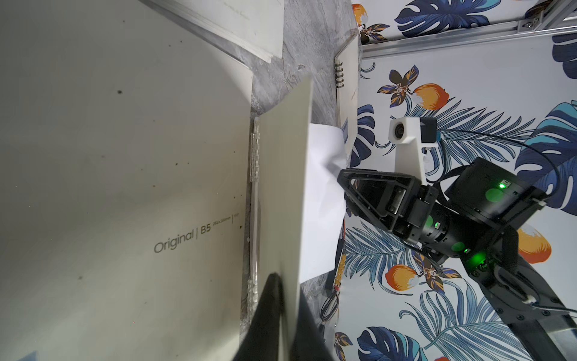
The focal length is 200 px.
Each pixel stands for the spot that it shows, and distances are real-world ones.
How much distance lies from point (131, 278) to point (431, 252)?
341 mm

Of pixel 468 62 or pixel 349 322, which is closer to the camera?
pixel 468 62

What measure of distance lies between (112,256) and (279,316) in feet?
0.307

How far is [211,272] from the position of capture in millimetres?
167

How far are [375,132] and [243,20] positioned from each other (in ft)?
1.979

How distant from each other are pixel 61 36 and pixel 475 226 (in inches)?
15.50

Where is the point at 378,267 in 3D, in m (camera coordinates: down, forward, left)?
(0.292, 0.653, -0.305)

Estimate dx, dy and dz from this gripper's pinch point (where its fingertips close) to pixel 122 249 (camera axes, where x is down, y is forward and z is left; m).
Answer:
(-0.011, 0.013, 0.087)

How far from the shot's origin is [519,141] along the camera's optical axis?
50.0cm

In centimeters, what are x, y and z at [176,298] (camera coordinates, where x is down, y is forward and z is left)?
(8.3, 14.0, 7.5)

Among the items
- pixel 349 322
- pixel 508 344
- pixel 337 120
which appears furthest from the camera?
pixel 349 322

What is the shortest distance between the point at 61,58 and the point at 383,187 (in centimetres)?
28.7

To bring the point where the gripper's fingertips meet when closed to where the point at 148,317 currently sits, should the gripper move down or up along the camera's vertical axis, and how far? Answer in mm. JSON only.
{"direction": "down", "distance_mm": 35}

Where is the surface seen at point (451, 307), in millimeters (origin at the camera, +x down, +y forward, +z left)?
(353, 558, -462)

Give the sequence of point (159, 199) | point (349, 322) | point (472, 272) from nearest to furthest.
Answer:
point (159, 199), point (472, 272), point (349, 322)

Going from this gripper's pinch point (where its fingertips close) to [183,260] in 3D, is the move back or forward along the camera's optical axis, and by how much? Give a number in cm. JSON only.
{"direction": "forward", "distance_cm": 4.7}

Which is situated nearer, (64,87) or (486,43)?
(64,87)

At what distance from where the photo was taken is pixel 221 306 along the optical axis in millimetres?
183

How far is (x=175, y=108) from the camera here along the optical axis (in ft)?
0.415

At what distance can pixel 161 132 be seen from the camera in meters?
0.121

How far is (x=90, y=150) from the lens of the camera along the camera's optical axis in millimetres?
93

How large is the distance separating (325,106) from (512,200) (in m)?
0.271

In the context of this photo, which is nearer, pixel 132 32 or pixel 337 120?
pixel 132 32

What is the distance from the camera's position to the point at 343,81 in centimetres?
43.7

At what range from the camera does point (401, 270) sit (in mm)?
619

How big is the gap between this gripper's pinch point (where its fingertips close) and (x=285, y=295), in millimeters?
14

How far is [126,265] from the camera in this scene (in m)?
0.111
